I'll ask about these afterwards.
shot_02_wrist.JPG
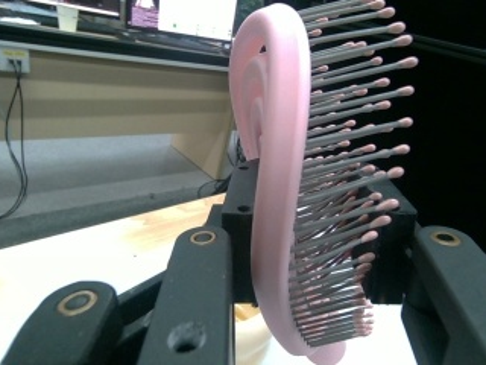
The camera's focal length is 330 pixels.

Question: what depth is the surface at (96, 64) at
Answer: 4.6 feet from the camera.

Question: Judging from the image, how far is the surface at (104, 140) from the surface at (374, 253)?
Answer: About 7.8 feet apart.

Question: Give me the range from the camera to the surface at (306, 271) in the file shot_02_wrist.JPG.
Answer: Depth: 0.3 feet.

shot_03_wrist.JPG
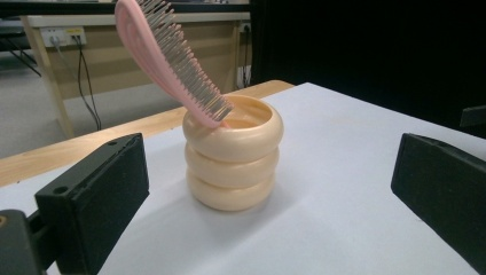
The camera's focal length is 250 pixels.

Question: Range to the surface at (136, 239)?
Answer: 0.8 feet or so.

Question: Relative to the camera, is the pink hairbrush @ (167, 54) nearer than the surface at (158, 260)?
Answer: Yes.

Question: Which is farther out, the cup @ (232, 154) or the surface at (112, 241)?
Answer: The cup @ (232, 154) is further away.

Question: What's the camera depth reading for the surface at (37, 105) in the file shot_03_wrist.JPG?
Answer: About 6.4 feet from the camera.

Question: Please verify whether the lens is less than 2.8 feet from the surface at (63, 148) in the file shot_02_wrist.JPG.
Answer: No.

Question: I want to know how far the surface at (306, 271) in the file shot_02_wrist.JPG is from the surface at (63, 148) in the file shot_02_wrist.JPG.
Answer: About 7.5 feet apart.

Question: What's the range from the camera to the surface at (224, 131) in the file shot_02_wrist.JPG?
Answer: Looks like 6.4 feet.

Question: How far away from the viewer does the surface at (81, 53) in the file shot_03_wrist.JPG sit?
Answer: Maybe 4.1 feet.

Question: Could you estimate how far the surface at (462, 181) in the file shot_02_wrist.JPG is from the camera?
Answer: That's 3.4 feet.

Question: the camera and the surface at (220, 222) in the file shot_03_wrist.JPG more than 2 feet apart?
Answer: No.

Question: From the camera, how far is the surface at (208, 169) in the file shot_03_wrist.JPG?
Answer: 0.8 feet, roughly.

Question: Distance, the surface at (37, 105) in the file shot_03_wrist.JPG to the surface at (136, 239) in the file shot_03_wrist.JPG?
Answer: ~7.7 feet

